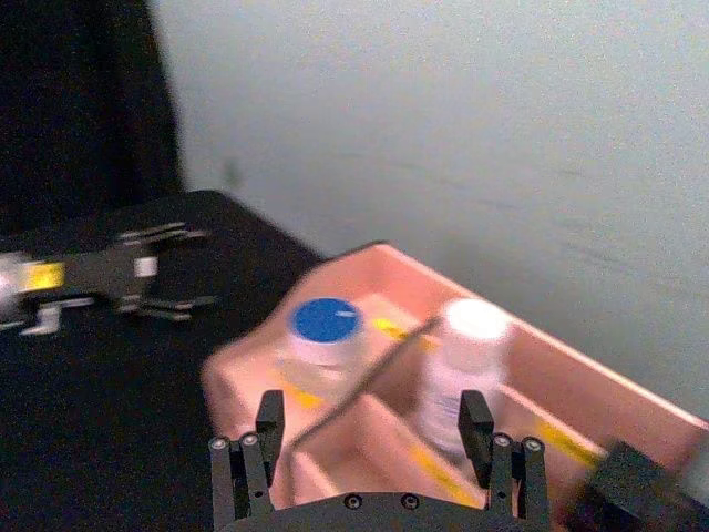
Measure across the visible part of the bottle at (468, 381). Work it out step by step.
Physical size ≈ 4.2 cm
Edges: (423, 371), (497, 388)
Size in pixels = √((497 − 423)² + (388 − 371)²) = 76 px
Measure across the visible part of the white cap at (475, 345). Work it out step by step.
Physical size ≈ 3.9 cm
Edges: (474, 371), (477, 300)
Size in pixels = √((477 − 474)² + (371 − 300)²) = 71 px
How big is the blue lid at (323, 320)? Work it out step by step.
Physical size ≈ 4.9 cm
Edges: (291, 320), (360, 320)
Size in pixels = 360 − 291 = 69 px
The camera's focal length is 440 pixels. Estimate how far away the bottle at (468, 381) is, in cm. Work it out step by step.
Distance from the camera = focal length × physical size / size in pixels = 440 × 4.2 / 76 = 24.3 cm
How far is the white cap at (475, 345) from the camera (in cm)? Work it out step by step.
Distance from the camera = focal length × physical size / size in pixels = 440 × 3.9 / 71 = 24.2 cm
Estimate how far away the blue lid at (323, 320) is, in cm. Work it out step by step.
Distance from the camera = focal length × physical size / size in pixels = 440 × 4.9 / 69 = 31.2 cm
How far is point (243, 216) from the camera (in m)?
0.778
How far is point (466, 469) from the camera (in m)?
0.256
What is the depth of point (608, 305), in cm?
36.0
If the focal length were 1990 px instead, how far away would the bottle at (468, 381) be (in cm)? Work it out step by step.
Distance from the camera = focal length × physical size / size in pixels = 1990 × 4.2 / 76 = 110.0 cm
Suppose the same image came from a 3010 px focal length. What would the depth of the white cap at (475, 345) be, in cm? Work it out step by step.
Distance from the camera = focal length × physical size / size in pixels = 3010 × 3.9 / 71 = 165.3 cm
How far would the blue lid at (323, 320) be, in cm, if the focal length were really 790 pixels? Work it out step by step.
Distance from the camera = focal length × physical size / size in pixels = 790 × 4.9 / 69 = 56.1 cm
